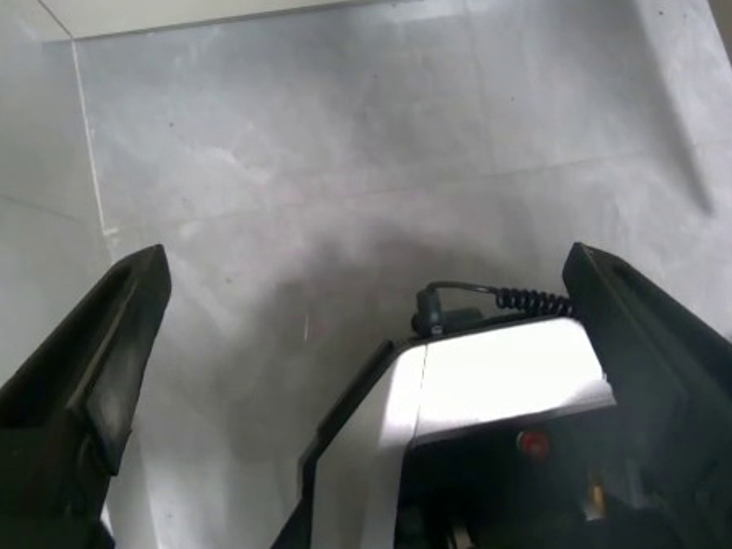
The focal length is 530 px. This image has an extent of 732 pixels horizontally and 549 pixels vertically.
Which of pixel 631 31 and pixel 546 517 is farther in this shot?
pixel 631 31

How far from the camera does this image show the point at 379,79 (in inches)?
30.58

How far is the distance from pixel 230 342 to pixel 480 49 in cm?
56.2

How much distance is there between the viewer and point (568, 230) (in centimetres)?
81.1

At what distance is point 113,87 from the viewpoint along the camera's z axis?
714mm

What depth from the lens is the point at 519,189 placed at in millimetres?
804

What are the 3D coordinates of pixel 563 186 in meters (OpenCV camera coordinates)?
(0.292, -0.131, 0.814)

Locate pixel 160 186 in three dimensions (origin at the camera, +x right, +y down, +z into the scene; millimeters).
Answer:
(-287, -123, 723)

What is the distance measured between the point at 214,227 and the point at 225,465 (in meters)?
0.339

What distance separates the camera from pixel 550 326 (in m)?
0.513

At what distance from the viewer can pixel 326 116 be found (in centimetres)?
76.5

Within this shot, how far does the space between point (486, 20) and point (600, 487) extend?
648 millimetres

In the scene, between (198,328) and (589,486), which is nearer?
(589,486)

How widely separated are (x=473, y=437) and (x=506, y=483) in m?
0.056

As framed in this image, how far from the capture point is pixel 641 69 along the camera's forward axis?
0.841 metres

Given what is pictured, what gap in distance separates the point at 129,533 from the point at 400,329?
18.05 inches

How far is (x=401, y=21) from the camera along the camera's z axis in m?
0.781

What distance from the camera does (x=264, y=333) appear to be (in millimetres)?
743

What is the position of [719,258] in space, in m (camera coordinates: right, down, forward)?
(0.546, -0.025, 0.852)

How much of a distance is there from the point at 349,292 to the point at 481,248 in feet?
0.674

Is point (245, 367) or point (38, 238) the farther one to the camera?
point (245, 367)
